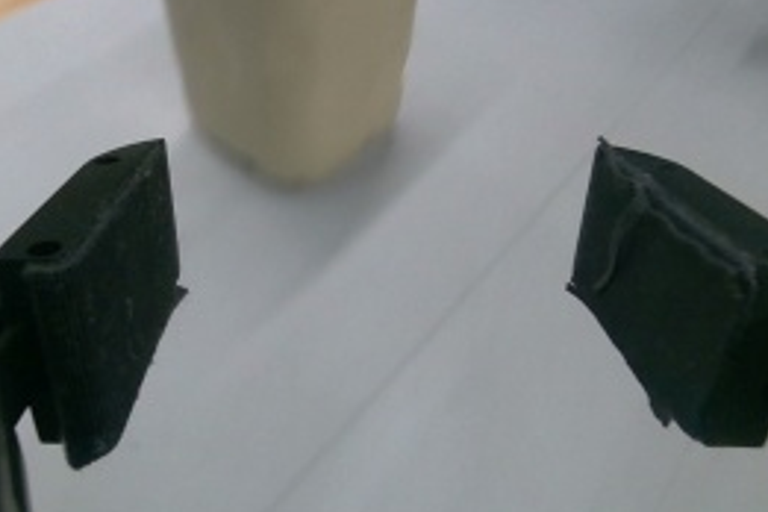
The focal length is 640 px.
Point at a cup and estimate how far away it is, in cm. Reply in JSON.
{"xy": [292, 19], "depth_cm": 20.7}
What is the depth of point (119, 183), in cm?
9.3
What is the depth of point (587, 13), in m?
0.37
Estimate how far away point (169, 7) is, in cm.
24.0
